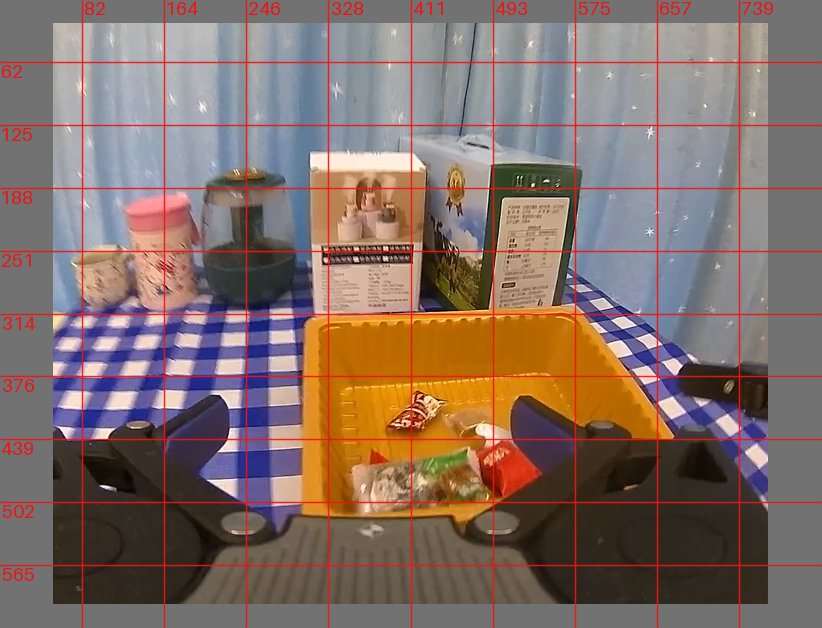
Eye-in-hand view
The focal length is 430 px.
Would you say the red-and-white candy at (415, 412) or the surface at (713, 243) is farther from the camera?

Farther: the surface at (713, 243)

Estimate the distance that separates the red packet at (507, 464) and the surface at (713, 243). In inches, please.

I get 36.3 inches.

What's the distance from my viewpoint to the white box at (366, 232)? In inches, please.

19.5 inches, roughly.

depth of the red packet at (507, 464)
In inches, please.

Estimated at 11.0 inches.

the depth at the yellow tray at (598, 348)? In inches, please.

Close to 14.8 inches.

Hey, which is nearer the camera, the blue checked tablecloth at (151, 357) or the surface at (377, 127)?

The nearer one is the blue checked tablecloth at (151, 357).

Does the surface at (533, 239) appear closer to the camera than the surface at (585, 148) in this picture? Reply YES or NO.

YES

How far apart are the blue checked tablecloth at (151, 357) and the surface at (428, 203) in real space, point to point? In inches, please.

The distance is about 15.6 inches.

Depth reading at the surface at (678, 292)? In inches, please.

Looks like 36.9 inches.

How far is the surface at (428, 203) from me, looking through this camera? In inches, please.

The depth is 22.2 inches.

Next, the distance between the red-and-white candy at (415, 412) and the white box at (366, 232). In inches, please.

roughly 9.0 inches

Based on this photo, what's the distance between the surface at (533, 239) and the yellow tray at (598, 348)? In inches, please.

Around 5.9 inches, point to point.

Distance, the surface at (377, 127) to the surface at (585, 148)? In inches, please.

Straight line: 16.0 inches.

